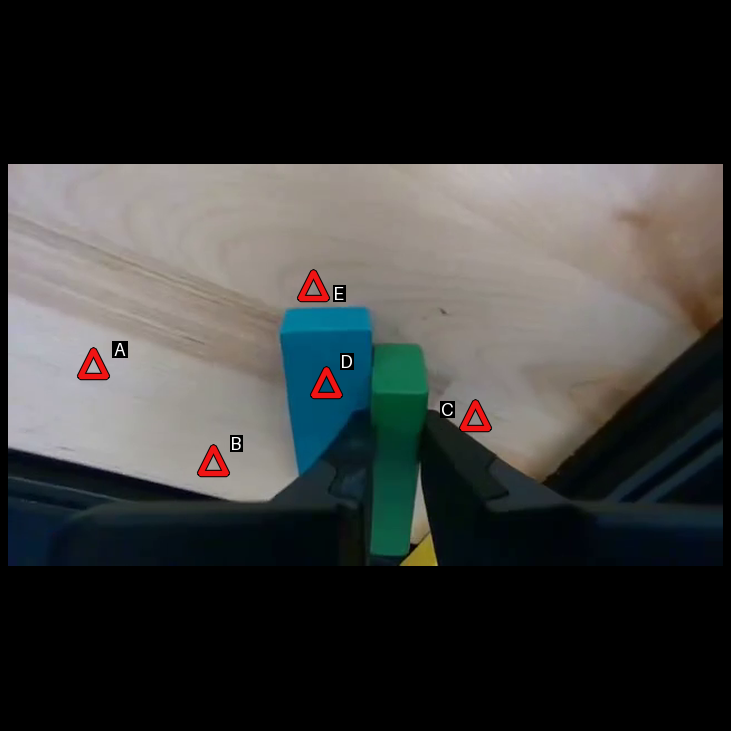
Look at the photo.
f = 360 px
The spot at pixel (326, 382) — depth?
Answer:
Approximately 3.3 inches
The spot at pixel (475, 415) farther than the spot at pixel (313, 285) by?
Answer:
Approximately 1.0 inches
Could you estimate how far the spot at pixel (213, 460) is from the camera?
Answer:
Approximately 4.5 inches
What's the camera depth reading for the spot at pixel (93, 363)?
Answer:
Approximately 3.6 inches
